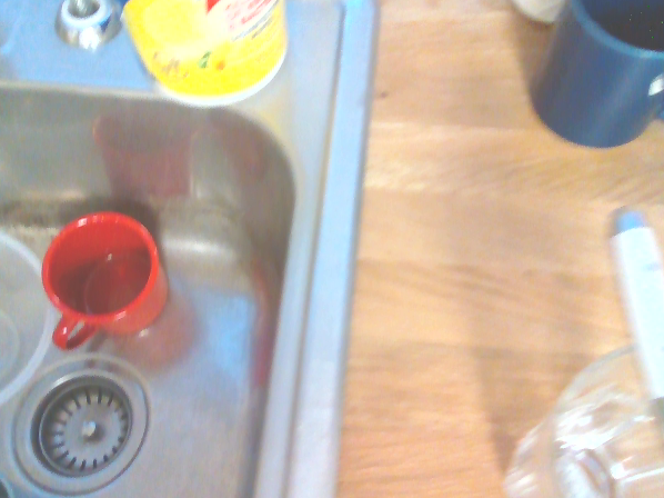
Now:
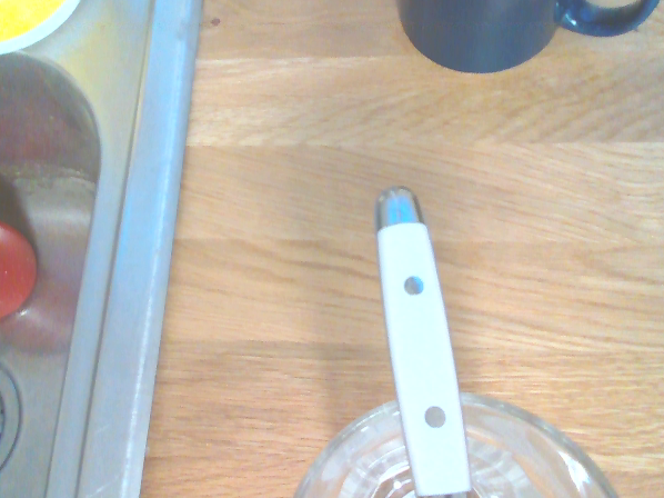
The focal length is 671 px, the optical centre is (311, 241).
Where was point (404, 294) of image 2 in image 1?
[640, 274]
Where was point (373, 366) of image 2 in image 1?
[516, 366]
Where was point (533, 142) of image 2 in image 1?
[638, 204]
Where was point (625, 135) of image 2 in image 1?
out of view
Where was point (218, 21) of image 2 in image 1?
[386, 94]
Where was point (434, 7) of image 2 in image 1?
[571, 96]
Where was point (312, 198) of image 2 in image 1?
[464, 234]
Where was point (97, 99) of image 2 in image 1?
[291, 147]
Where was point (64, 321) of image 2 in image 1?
[190, 337]
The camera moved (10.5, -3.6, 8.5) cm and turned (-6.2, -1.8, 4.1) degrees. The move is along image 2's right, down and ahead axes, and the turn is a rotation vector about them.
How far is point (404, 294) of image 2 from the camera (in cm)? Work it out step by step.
Same point in image 1: (640, 274)
Lens distortion: small
With the camera's turn undone = (640, 274) rotated by (6.2, 1.8, -4.1) degrees = (666, 176)
Disparity in x = 666 - 404 = 262 px
Pixels from centre = 666 - 311 = 355 px
Depth = (focal length * move right - pixels from centre * move ahead) / disparity = (671 * 10.5 - 355 * 8.5) / 262 = (7045.5 - 3017.5) / 262 = 4028 / 262 = 15.4 cm
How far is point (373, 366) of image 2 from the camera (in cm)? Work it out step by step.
Same point in image 1: (516, 366)
Lens distortion: small
With the camera's turn undone = (516, 366) rotated by (6.2, 1.8, -4.1) degrees = (542, 277)
Disparity in x = 542 - 373 = 169 px
Pixels from centre = 542 - 311 = 231 px
Depth = (focal length * move right - pixels from centre * move ahead) / disparity = (671 * 10.5 - 231 * 8.5) / 169 = (7045.5 - 1963.5) / 169 = 5082 / 169 = 30.1 cm
